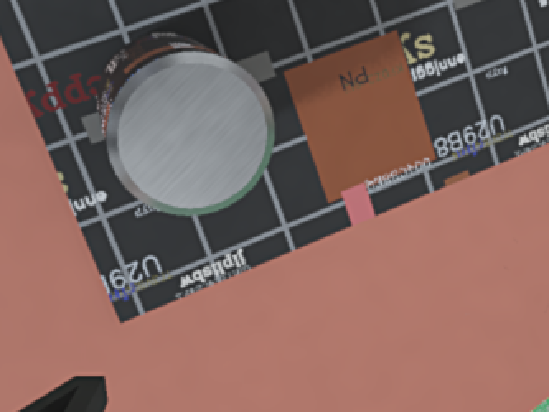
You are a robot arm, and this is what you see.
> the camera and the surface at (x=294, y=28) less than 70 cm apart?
yes
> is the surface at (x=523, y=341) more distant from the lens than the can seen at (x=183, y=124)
yes
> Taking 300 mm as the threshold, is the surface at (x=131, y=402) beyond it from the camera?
yes
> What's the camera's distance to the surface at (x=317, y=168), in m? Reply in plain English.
The range from the camera to the surface at (x=317, y=168) is 0.517 m.
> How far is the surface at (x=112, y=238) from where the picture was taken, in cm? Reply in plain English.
Relative to the camera, the surface at (x=112, y=238) sits at a depth of 50.3 cm.
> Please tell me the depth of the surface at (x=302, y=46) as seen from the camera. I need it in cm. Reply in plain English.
The z-distance from the camera to the surface at (x=302, y=46) is 49.9 cm.
